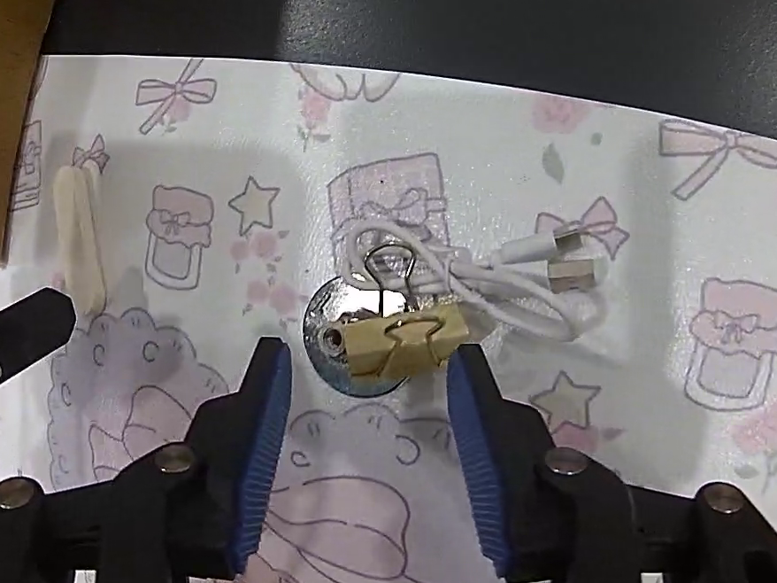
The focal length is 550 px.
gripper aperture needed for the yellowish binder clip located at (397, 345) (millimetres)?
18 millimetres.
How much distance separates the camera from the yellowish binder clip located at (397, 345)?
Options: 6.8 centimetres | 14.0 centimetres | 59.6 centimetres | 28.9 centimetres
14.0 centimetres
